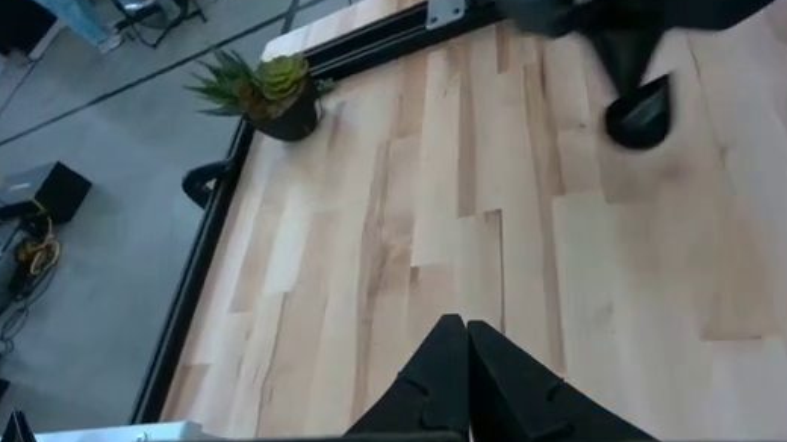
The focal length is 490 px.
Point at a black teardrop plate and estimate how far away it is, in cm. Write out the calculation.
Location: (639, 112)
Opposite edges: (606, 112), (671, 112)
Size in the image = 671 − 606 = 65 px
Actual size ≈ 4.4 cm
Distance from the camera = focal length × actual size ÷ size in the image = 490 × 4.4 ÷ 65 = 33.2 cm
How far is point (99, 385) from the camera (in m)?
1.963
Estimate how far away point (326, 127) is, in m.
0.623
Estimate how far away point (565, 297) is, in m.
0.371
